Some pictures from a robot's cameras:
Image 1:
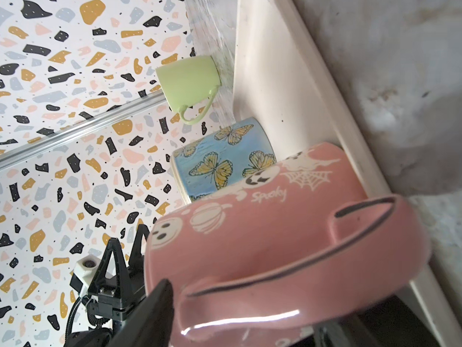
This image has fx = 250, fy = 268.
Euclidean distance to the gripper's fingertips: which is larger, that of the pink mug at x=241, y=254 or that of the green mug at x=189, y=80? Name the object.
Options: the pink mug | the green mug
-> the green mug
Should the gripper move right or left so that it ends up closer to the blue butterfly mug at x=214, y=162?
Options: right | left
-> left
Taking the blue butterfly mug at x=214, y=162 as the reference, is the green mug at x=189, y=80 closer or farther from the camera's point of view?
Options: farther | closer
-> farther
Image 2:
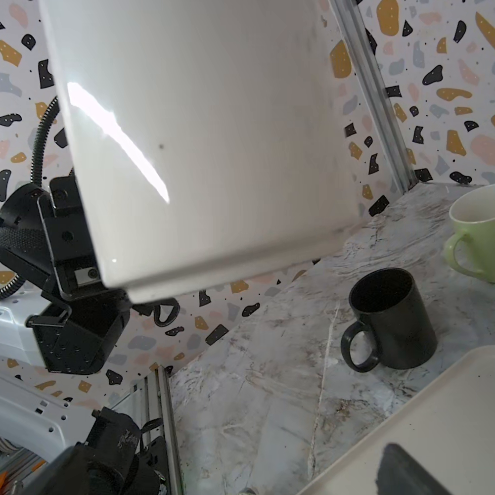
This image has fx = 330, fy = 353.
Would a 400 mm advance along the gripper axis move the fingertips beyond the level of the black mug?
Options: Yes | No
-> Yes
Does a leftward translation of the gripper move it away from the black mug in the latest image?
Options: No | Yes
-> Yes
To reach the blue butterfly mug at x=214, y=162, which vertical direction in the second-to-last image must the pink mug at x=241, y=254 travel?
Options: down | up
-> up
